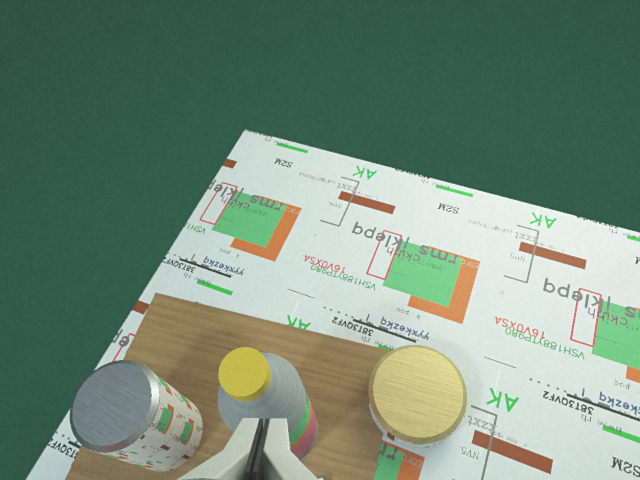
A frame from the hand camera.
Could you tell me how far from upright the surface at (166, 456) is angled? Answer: about 0°
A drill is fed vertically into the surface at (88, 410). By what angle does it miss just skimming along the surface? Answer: about 90°
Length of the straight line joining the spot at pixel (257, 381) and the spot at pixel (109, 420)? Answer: about 5.3in
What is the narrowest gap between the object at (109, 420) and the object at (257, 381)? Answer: about 1.8in
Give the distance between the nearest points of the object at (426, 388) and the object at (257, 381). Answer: about 1.9in
